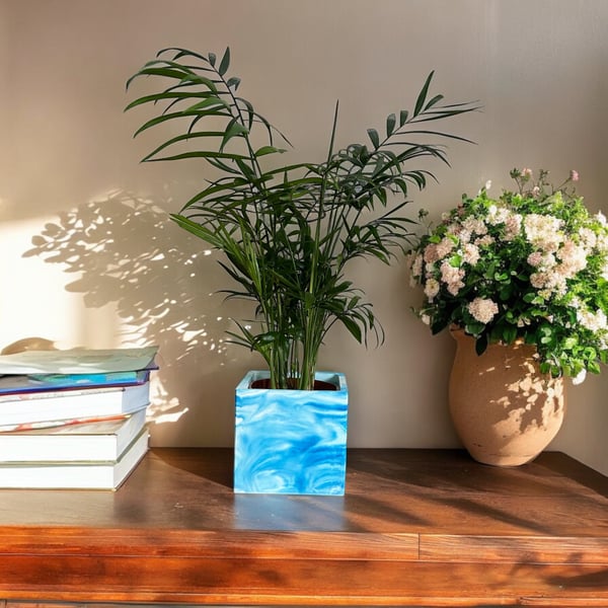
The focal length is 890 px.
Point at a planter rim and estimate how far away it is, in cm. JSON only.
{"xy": [318, 376], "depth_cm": 104.6}
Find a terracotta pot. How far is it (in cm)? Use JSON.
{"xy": [503, 402], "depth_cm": 100.4}
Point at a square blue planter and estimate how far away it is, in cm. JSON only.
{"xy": [291, 438], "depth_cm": 93.9}
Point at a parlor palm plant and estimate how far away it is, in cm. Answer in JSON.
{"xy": [291, 207], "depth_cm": 96.3}
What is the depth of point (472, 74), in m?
1.110
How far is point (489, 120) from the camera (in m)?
1.111
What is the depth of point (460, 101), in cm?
110.7
